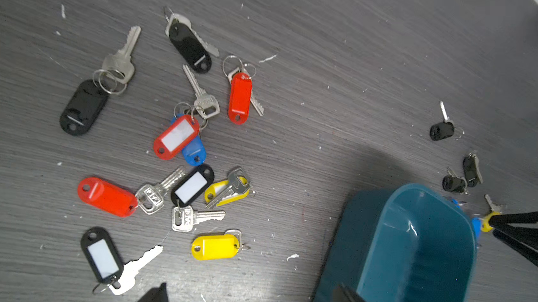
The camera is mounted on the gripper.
(1) Need the yellow-tagged key seen at column 209, row 246's length. Measure in centimetres. Roughly is fine.
Solution: Approx. 5cm.
(2) Tell me how long the black-tagged key seen at column 88, row 101 is, end to end. Measure in centimetres. Roughly is fine.
Solution: Approx. 4cm.
(3) Looking at the picture, what's the actual width of the red-tagged key seen at column 103, row 195? Measure in centimetres. Roughly is fine.
Solution: Approx. 2cm.
(4) I'd like to know the width of the yellow-tagged key seen at column 209, row 246. Measure in centimetres. Roughly is fine.
Solution: Approx. 2cm.
(5) From the camera, how far is the red-tagged key seen at column 103, row 195? Measure in centimetres. Roughly is fine.
Solution: Approx. 19cm.
(6) Tell me the distance from the viewpoint to the bare silver key seen at column 149, row 195. Measure in centimetres. Roughly is fine.
Solution: Approx. 20cm.
